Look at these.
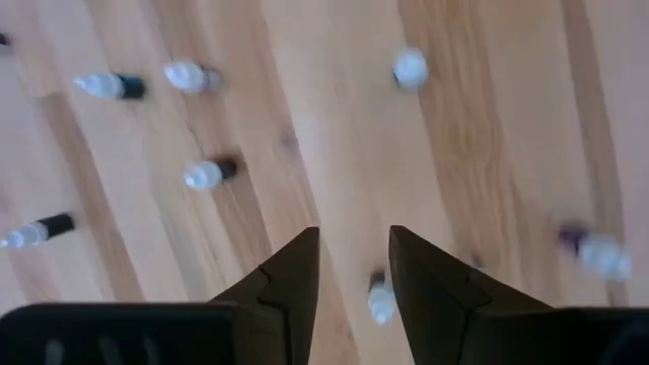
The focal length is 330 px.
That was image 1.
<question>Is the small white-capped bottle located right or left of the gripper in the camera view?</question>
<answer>left</answer>
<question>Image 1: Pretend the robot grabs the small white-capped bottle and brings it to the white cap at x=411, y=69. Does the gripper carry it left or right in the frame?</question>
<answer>right</answer>
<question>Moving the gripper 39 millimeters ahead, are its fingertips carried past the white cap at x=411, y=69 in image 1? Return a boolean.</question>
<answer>false</answer>
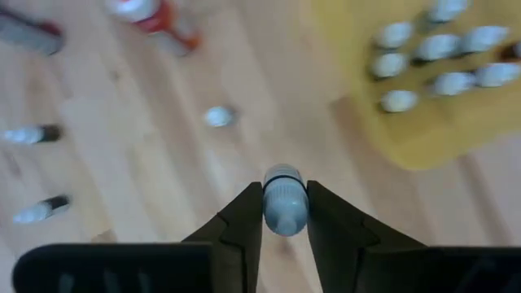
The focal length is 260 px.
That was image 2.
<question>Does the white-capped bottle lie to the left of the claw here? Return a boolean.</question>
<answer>true</answer>
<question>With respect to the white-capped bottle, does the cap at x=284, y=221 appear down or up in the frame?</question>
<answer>down</answer>
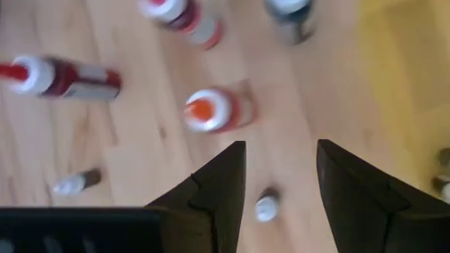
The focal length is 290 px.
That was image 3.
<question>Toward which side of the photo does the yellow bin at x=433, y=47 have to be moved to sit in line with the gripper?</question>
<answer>left</answer>
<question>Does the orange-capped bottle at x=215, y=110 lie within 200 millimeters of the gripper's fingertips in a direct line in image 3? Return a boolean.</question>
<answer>true</answer>
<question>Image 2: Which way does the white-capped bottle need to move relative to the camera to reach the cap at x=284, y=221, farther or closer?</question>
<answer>closer</answer>
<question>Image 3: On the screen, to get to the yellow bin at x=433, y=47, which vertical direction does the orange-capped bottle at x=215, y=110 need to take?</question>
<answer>up</answer>
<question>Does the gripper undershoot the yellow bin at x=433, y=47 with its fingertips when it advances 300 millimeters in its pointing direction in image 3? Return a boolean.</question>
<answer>false</answer>
